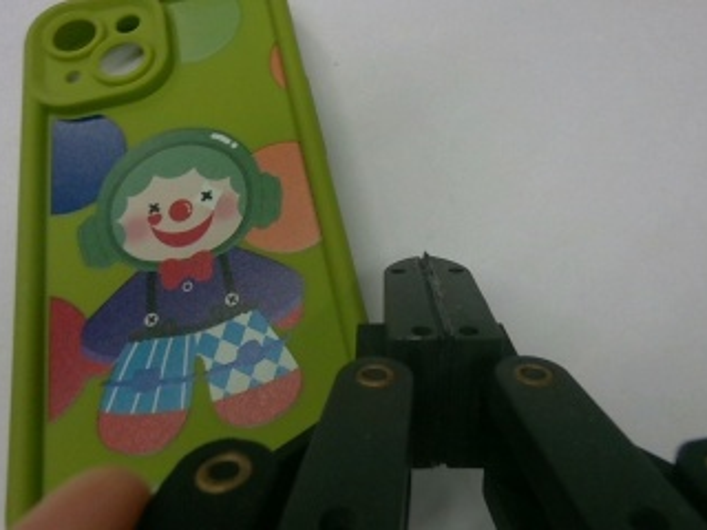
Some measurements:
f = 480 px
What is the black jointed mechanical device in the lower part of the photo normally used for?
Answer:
Gripping and holding objects
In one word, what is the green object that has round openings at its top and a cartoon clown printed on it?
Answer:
Case
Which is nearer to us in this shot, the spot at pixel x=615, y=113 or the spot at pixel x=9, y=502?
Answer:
spot at pixel x=9, y=502
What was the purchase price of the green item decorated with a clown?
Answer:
The purchase price cannot be determined from the photo.
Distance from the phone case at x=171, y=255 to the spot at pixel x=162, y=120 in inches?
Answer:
1.6
